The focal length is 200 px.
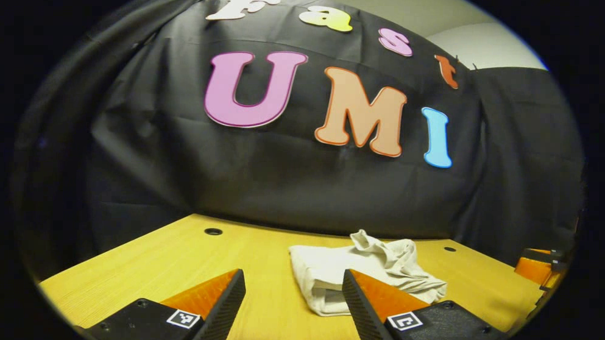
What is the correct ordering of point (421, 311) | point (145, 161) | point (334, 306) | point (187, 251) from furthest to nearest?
point (145, 161), point (187, 251), point (334, 306), point (421, 311)

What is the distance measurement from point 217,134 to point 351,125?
379 millimetres

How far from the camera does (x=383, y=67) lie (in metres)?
0.563

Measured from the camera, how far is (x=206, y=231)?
1.485ft

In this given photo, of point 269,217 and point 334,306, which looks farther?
point 269,217

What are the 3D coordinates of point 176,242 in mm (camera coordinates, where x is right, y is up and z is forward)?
(-281, -176, 337)

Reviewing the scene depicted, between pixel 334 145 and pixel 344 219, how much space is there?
0.825ft

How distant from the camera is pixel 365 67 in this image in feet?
1.813

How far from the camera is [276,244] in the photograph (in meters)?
0.465

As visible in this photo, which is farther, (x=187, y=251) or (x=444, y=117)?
(x=444, y=117)

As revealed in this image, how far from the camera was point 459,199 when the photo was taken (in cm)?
60.2

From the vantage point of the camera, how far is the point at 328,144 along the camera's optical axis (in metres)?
0.537

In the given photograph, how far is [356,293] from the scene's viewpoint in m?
0.088

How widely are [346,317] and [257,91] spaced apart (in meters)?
0.598

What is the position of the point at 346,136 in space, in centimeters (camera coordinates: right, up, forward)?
(12.5, 11.1, 54.0)

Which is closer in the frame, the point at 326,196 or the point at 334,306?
the point at 334,306

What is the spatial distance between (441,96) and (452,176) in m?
0.372

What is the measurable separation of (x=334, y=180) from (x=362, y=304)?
483 millimetres

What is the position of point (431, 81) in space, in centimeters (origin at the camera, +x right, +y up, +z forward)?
(52.8, 43.0, 59.8)

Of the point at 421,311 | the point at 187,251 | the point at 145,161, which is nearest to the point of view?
the point at 421,311

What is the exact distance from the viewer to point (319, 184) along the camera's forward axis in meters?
0.551

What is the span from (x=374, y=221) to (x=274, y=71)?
601mm

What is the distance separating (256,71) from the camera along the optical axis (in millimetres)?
495
